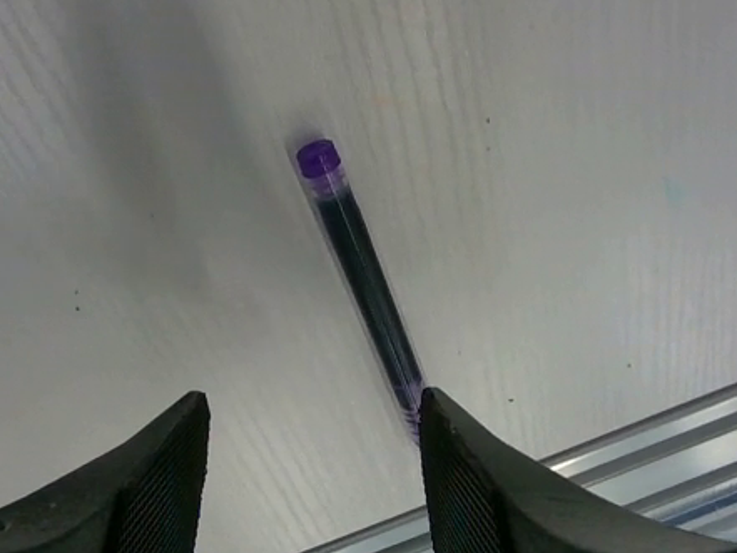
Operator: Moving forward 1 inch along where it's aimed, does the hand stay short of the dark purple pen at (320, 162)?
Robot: yes
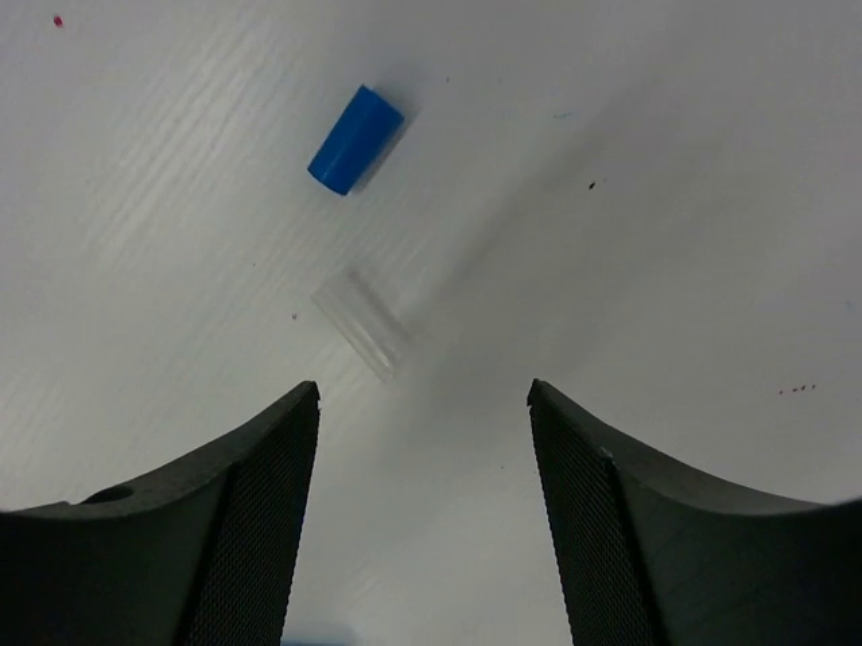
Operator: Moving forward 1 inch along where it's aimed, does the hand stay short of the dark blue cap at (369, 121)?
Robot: yes
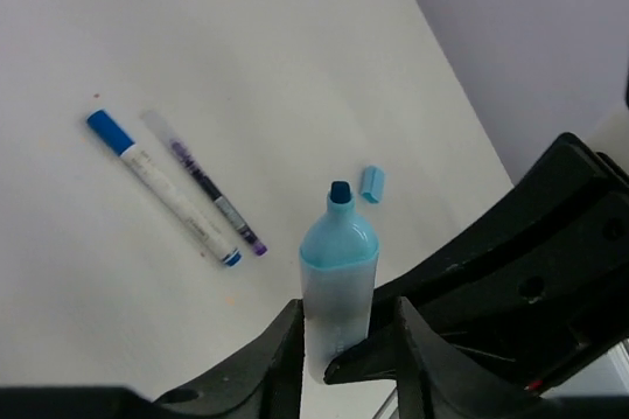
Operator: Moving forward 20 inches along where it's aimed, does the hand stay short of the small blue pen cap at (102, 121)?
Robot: no
